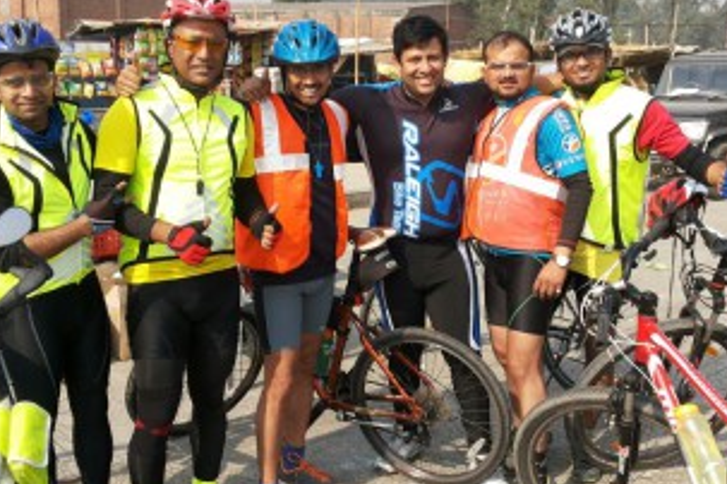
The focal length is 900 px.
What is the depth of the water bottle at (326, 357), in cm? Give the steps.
Edge pixels: (331, 330), (320, 378)
Actual size ≈ 23.7 cm
Size in the image = √((331 − 320)² + (378 − 330)²) = 49 px
Distance = focal length × actual size / size in the image = 900 × 23.7 / 49 = 435.3 cm
